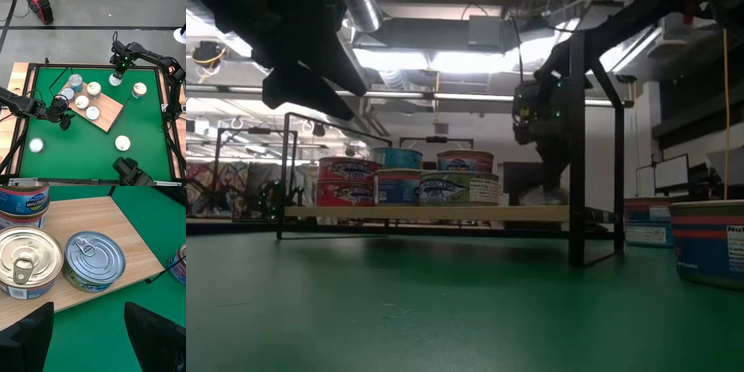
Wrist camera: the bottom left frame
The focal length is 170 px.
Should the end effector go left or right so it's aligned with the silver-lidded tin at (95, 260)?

right

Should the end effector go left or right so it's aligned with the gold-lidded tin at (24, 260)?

left

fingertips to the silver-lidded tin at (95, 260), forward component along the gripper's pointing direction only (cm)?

12.5

